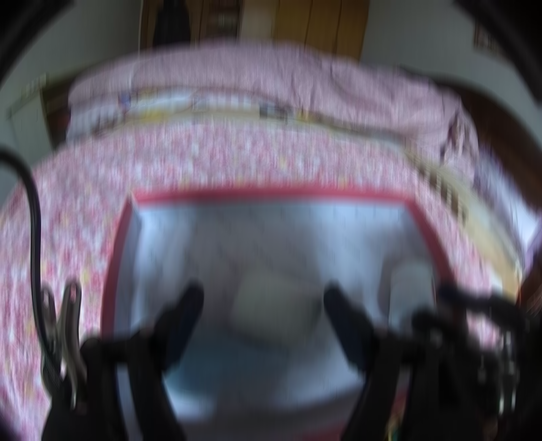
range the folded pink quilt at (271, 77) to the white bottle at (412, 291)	59.7 centimetres
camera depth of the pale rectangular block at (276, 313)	11.9 centimetres
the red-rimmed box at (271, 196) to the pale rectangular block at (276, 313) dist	9.1 centimetres
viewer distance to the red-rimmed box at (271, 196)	16.5 centimetres
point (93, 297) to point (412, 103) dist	80.8 centimetres
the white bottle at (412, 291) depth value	12.3 centimetres
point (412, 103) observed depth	42.4 centimetres
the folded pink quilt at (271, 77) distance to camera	46.7 centimetres
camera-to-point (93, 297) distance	11.1 centimetres
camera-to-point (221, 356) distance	11.1 centimetres
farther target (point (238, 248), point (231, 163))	point (231, 163)
